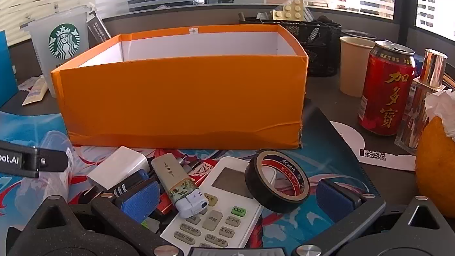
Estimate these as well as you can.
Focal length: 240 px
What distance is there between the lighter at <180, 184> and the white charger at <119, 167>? 69 mm
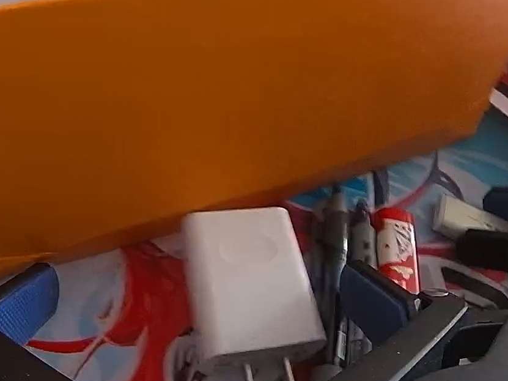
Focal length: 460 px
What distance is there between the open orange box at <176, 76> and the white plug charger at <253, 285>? 69 mm
